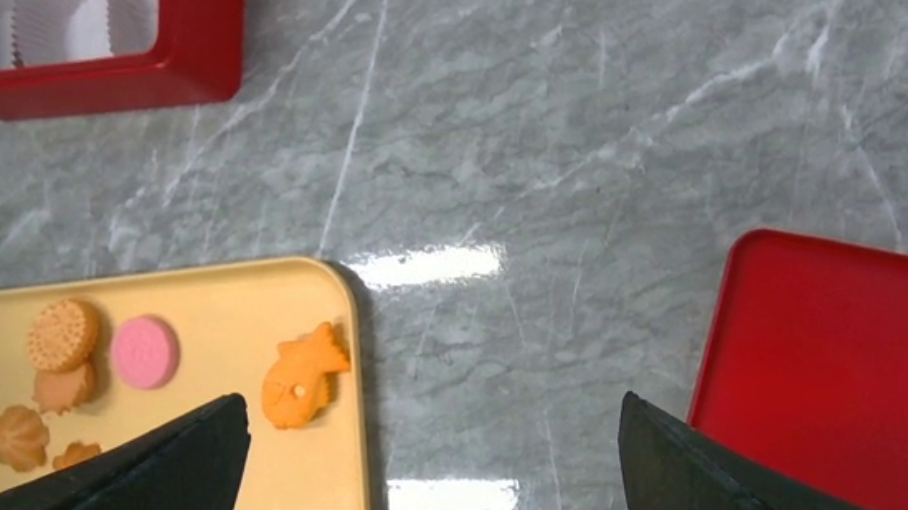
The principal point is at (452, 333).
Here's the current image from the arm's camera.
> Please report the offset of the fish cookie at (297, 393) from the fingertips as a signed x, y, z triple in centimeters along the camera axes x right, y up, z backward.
-7.8, -1.4, -20.2
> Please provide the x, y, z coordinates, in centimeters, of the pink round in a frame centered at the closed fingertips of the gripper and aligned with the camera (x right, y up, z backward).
-18.0, 0.7, -24.0
